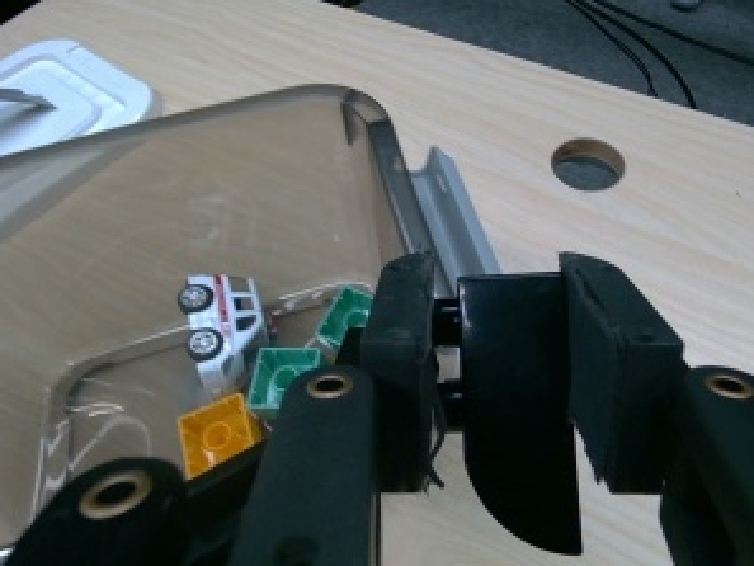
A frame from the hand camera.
### The car at (219, 303) is how far from the teal-green plastic building brick at (283, 364)?
A) 4.5 centimetres
B) 8.8 centimetres
A

### Let me know the depth of the car.
A) 44.3 centimetres
B) 28.2 centimetres
B

### How long is the car from one end to the other?
A) 6.0 centimetres
B) 2.0 centimetres
C) 3.5 centimetres
A

